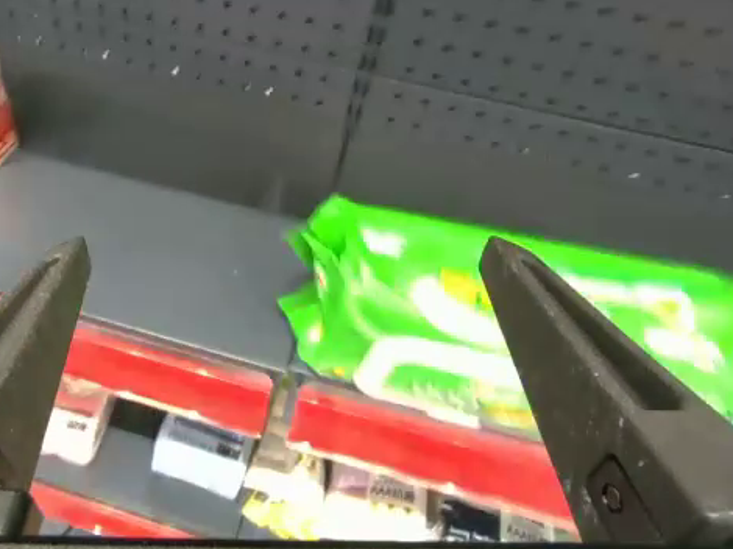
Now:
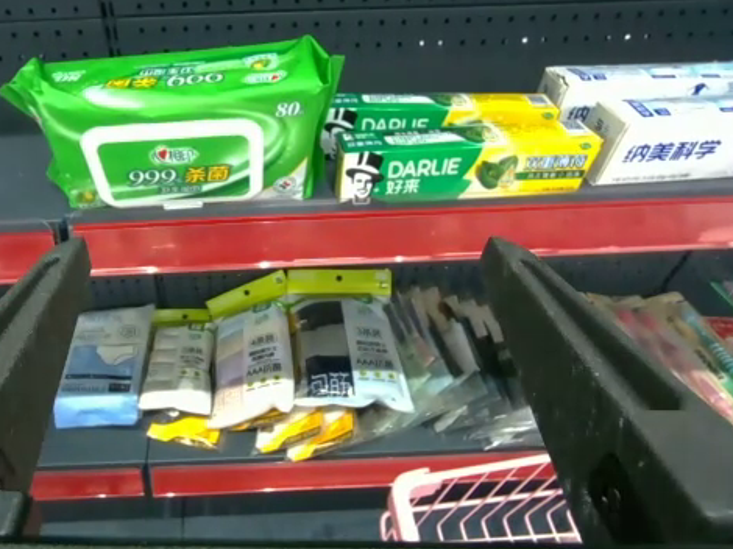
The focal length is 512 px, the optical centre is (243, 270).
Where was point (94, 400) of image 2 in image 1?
[196, 451]
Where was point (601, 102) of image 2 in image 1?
out of view
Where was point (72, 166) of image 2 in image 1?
[347, 353]
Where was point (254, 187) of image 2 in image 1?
hidden
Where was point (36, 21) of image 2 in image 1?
[281, 57]
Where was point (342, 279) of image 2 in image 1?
hidden
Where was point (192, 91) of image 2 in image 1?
hidden
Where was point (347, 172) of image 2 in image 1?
hidden
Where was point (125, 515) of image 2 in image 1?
out of view
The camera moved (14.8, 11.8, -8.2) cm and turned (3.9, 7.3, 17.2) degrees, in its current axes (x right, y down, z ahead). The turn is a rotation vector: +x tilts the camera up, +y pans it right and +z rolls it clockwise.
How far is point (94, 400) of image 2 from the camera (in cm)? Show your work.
In image 1: (196, 451)
Lens distortion: small
Corrected for the turn = (196, 451) rotated by (-3.9, -7.3, -17.2) degrees = (192, 510)
Disparity in y = 510 - 400 = 110 px
Pixels from centre = 510 - 270 = 240 px
Depth = (focal length * move down - pixels from centre * move ahead) / disparity = (512 * 11.8 - 240 * (-8.2)) / 110 = (6041.6 - (-1968)) / 110 = 8009.6 / 110 = 72.8 cm
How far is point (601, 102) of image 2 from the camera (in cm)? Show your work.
In image 1: out of view, so can't triangulate
Depth ≈ 41.1 cm
